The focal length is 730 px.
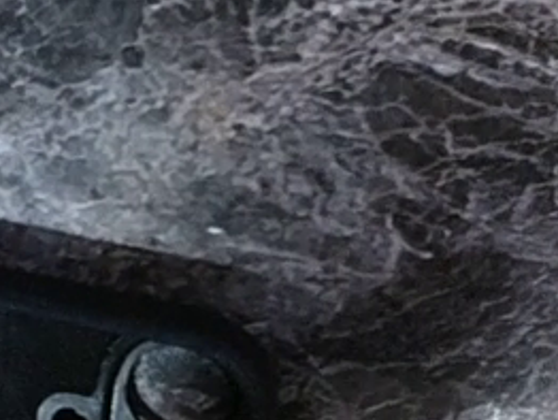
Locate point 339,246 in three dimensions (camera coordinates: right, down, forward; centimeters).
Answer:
(0.9, 0.5, 10.5)

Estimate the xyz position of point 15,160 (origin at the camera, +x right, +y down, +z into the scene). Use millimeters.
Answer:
(-40, -7, 106)

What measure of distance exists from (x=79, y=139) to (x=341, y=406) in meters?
0.057

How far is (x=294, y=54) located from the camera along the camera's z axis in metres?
0.100

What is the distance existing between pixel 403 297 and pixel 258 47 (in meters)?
0.041

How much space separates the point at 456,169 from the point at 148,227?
0.046 meters

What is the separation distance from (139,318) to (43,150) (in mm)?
29

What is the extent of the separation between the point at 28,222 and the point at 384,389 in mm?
61

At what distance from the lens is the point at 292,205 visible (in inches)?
4.11

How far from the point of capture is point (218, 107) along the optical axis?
0.335 ft

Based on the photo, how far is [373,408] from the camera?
0.110 metres

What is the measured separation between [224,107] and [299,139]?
0.037 feet

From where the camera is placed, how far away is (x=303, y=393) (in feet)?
0.363

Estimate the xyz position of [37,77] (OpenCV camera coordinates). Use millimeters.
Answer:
(-36, -20, 103)

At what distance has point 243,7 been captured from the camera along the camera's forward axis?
0.099 m

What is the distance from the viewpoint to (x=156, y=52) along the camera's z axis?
10.1 centimetres

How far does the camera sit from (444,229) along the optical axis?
10.3cm

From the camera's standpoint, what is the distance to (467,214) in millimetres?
102
